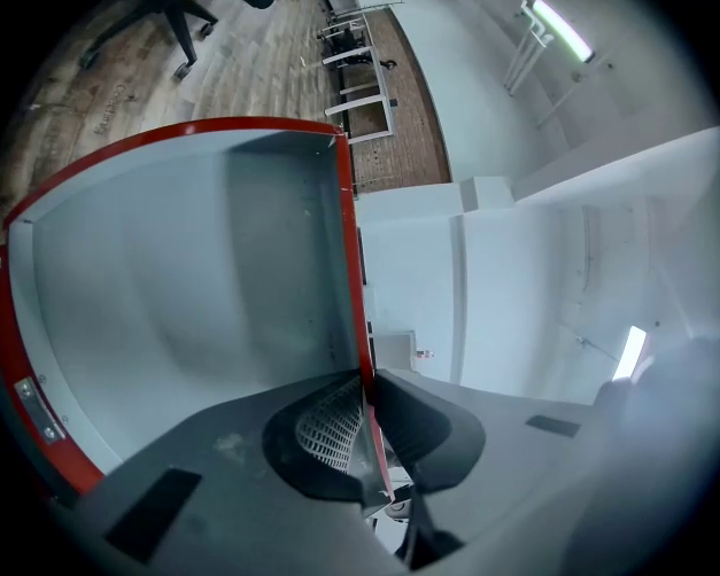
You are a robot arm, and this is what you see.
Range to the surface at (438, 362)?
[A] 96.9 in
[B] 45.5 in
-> A
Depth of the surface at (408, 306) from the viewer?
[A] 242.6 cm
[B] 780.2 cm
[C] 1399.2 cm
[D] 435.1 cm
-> A
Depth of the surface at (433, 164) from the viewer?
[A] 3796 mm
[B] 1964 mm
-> B
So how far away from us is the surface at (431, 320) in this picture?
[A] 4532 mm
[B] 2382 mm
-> B
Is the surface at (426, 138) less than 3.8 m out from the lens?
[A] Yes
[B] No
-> A
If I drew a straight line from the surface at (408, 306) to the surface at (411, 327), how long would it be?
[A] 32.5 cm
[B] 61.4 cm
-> A
